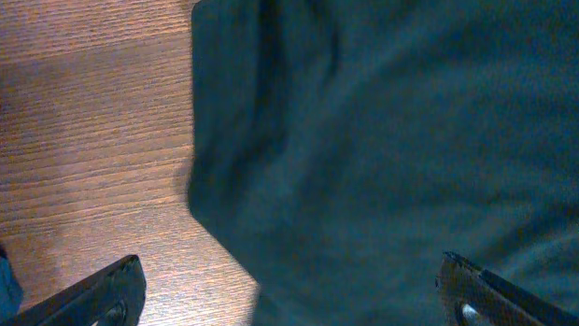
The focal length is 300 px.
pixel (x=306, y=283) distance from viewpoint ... 7.9 in
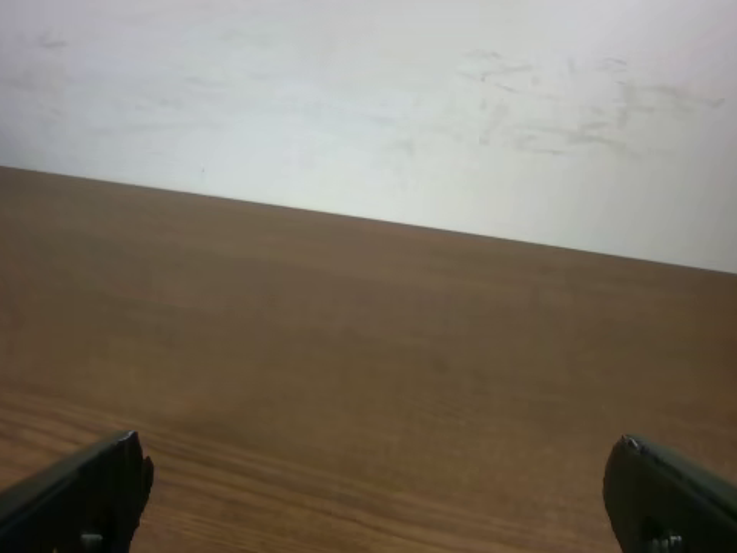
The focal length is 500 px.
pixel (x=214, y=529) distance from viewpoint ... 10.5 in
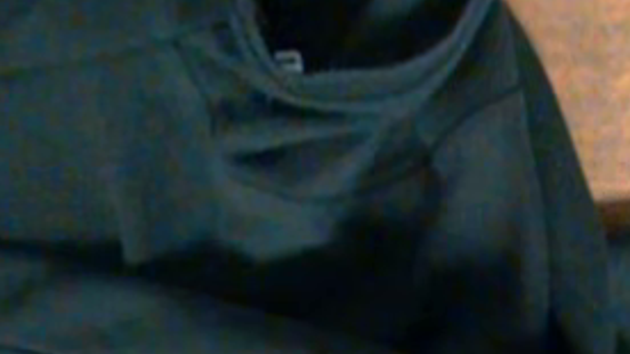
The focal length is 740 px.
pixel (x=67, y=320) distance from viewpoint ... 12.1 in
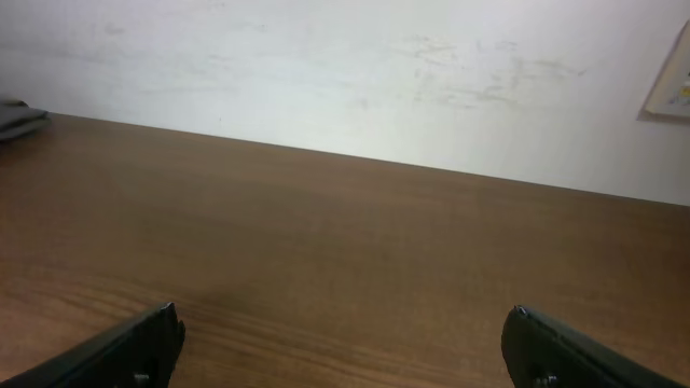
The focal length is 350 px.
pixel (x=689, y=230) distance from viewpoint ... 19.5 in
